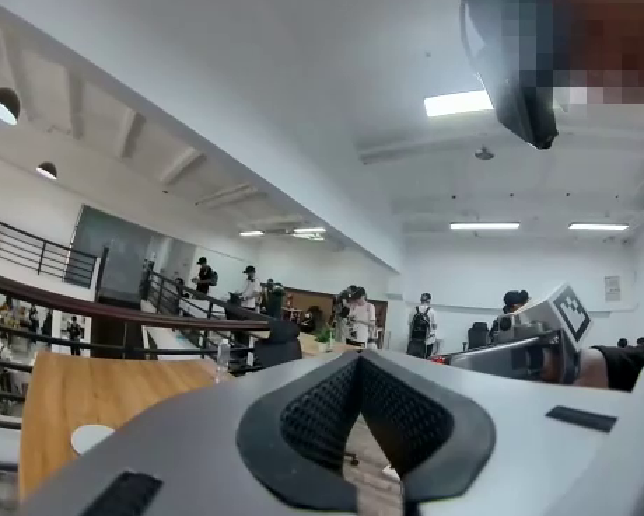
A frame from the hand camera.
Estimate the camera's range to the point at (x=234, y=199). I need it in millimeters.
The point at (x=234, y=199) sits 4338 mm from the camera.
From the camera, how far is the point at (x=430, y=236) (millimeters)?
In this image, the depth of the point at (x=430, y=236) is roughly 3804 mm.
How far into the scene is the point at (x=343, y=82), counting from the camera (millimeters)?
The camera is separated from the point at (x=343, y=82) by 1650 mm.
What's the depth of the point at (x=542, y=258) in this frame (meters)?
Relative to the camera, the point at (x=542, y=258) sits at a depth of 2.602 m.
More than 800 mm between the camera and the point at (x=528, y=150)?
Yes.
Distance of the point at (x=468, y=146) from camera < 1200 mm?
No.
